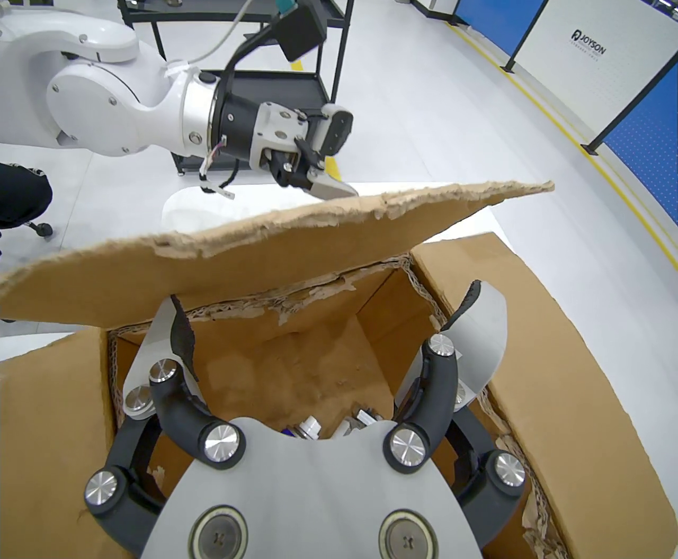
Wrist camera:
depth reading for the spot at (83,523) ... 0.4 ft
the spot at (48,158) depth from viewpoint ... 4.0 ft
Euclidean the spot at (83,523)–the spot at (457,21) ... 15.7 ft
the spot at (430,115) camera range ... 6.1 ft
